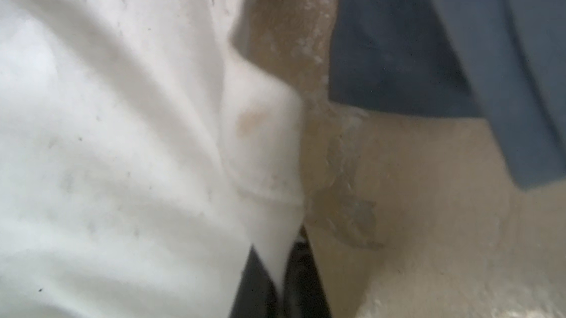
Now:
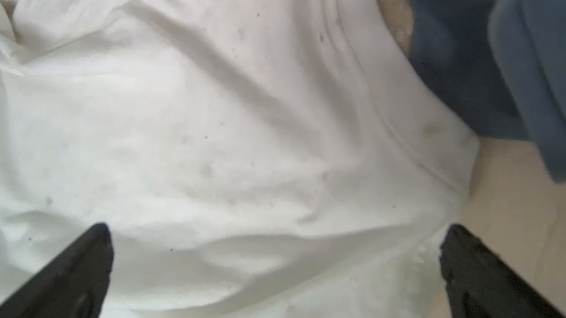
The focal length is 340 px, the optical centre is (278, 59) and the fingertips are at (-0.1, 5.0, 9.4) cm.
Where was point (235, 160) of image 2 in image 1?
[108, 167]
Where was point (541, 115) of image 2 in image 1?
[504, 91]
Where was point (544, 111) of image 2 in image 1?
[508, 84]
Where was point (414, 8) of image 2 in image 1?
out of view
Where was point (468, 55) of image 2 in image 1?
[407, 16]
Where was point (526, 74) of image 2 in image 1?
[483, 24]
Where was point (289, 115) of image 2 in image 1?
[169, 105]
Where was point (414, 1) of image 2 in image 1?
out of view
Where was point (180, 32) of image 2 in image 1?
[53, 5]
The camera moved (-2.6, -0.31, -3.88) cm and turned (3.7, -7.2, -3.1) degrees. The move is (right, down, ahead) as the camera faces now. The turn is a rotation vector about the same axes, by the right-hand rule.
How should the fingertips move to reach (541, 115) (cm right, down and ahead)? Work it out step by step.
Same point in image 1: (504, 91)
Lens distortion: small
Without the rotation = (504, 91) rotated by (-3.7, 7.2, 3.1) degrees = (571, 133)
Parallax in x = 571 - 541 = 30 px
Pixels from centre = 571 - 278 = 293 px
Depth = (focal length * move right - pixels from centre * move ahead) / parallax = (340 * (-2.6) - 293 * (-3.88)) / 30 = (-884 - (-1136.84)) / 30 = 252.84 / 30 = 8.4 cm
Right of the camera = (x - centre x) * depth / focal length = (541 - 278) * 8.4 / 340 = 6.5 cm
Down from the camera = (y - centre y) * depth / focal length = (115 - 59) * 8.4 / 340 = 1.4 cm
From the fingertips = (right, down, depth) - fingertips = (6.5, 1.4, 8.4) - (-0.1, 5.0, 9.4) = (6.6, -3.6, -1.0) cm
Would closing now pinch that exact spot? no
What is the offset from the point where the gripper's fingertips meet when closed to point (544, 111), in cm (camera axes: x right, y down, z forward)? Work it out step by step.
Same point in image 1: (508, 84)
Lens distortion: small
Without the rotation = (508, 84) rotated by (-3.7, 7.2, 3.1) degrees = (576, 125)
Parallax in x = 576 - 544 = 32 px
Pixels from centre = 576 - 278 = 298 px
Depth = (focal length * move right - pixels from centre * move ahead) / parallax = (340 * (-2.6) - 298 * (-3.88)) / 32 = (-884 - (-1156.24)) / 32 = 272.24 / 32 = 8.5 cm
Right of the camera = (x - centre x) * depth / focal length = (544 - 278) * 8.5 / 340 = 6.7 cm
Down from the camera = (y - centre y) * depth / focal length = (111 - 59) * 8.5 / 340 = 1.3 cm
From the fingertips = (right, down, depth) - fingertips = (6.7, 1.3, 8.5) - (-0.1, 5.0, 9.4) = (6.8, -3.7, -0.9) cm
Would closing now pinch that exact spot? no
